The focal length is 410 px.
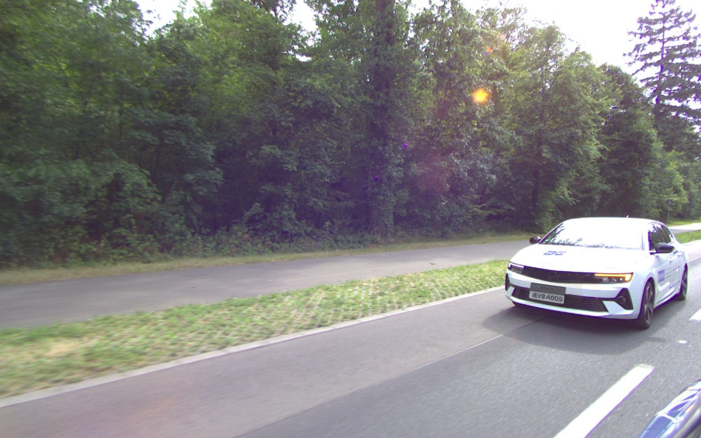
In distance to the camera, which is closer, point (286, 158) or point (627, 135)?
point (286, 158)

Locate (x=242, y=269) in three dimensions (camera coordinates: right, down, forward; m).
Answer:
(-2.38, 1.08, 9.03)

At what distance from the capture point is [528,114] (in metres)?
25.5

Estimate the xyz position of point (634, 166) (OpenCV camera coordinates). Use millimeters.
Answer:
(21999, -3962, 32234)

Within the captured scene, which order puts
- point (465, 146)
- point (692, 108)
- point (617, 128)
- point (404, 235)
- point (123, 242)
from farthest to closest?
1. point (692, 108)
2. point (617, 128)
3. point (465, 146)
4. point (404, 235)
5. point (123, 242)

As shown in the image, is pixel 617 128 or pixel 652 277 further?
pixel 617 128

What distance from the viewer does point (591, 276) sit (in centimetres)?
541

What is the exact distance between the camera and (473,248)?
48.6 ft

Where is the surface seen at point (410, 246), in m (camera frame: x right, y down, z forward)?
(2.17, 0.95, 14.84)

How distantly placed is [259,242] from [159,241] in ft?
9.69

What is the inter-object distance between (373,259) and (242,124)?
7669 mm

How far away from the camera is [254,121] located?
1554 centimetres

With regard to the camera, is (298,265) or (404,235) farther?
(404,235)

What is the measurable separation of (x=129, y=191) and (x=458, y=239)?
42.9 feet

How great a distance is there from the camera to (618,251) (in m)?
5.75

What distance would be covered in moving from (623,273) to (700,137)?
55925 mm

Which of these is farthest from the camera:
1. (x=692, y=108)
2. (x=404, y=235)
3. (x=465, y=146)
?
(x=692, y=108)

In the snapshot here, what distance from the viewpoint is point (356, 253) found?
1239cm

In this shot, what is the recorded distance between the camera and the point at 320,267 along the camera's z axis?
31.8 ft

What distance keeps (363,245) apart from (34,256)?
1004 centimetres

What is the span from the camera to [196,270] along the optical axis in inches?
343

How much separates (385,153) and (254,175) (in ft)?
18.2

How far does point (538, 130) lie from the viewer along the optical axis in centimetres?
2184
